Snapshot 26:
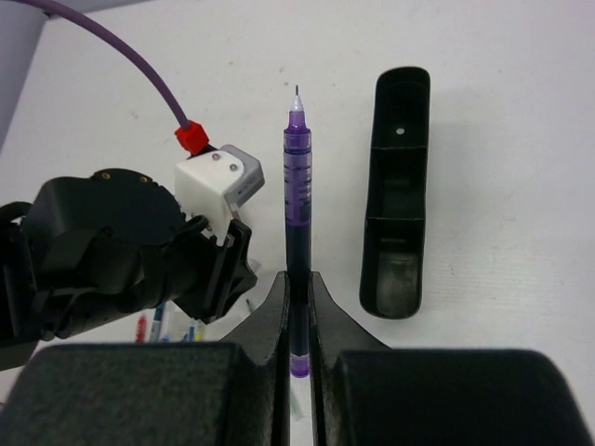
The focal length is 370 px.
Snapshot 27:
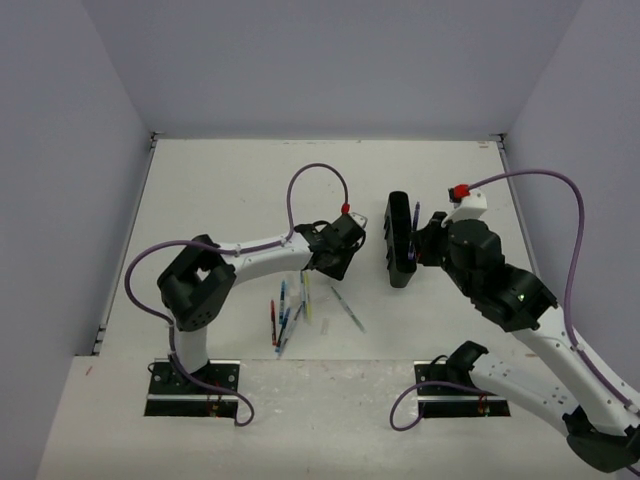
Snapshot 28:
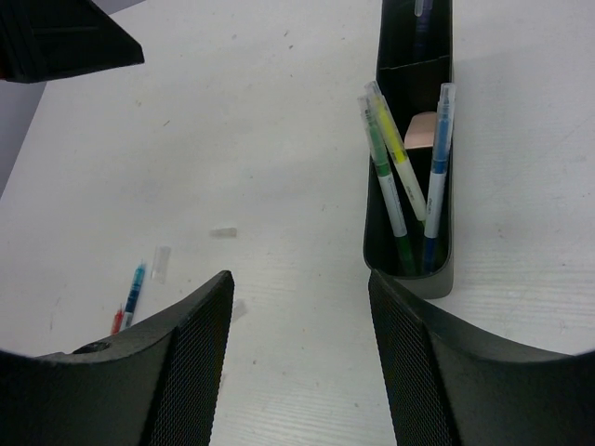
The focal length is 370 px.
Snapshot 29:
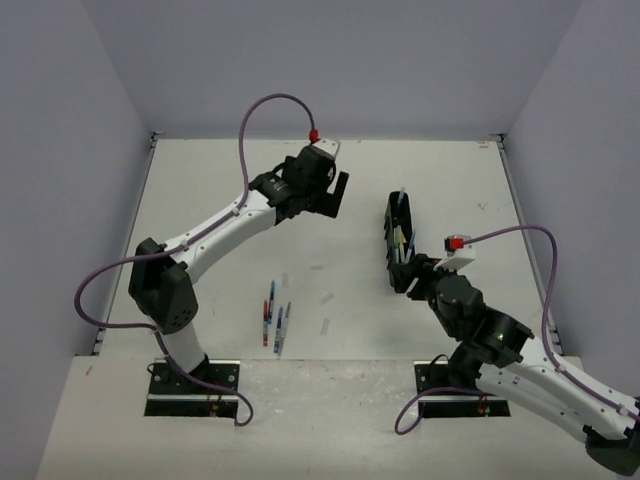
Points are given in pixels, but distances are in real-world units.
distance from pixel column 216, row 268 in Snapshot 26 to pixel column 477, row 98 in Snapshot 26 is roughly 14 inches
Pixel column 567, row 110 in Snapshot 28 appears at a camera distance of 12 inches.
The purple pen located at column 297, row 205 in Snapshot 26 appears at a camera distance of 5 inches.
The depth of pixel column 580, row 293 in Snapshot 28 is 10 inches.
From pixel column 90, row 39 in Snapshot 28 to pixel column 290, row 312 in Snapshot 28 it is 10 inches.
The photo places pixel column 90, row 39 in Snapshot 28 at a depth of 8 inches.
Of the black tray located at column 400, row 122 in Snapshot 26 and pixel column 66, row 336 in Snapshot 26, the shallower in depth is pixel column 66, row 336 in Snapshot 26.
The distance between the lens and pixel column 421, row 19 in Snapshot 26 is 19 inches.
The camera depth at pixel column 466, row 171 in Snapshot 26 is 16 inches.
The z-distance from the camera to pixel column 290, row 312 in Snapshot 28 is 13 inches.
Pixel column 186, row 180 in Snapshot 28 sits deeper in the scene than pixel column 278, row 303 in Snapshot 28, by 4 inches.
